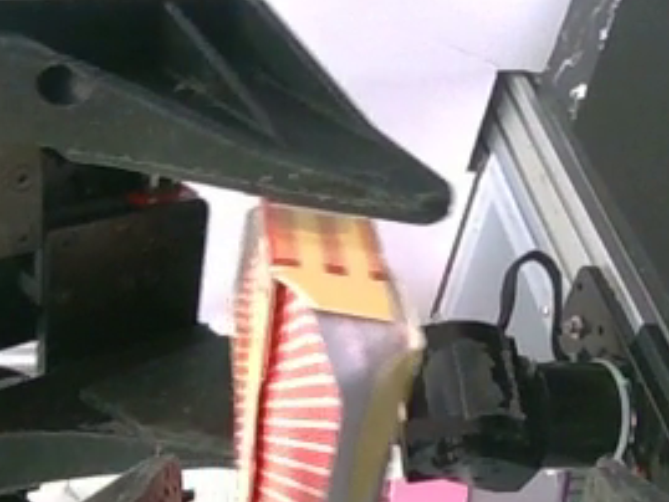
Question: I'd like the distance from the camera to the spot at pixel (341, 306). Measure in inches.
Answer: about 6.4 in

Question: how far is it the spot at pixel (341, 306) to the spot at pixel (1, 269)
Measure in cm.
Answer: about 10.6 cm

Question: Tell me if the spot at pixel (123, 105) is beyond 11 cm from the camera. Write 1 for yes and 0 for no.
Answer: 1

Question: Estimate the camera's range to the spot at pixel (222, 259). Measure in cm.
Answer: about 81.9 cm

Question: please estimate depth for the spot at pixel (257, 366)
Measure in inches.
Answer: about 7.5 in

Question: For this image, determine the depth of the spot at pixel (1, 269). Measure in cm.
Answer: about 23.3 cm

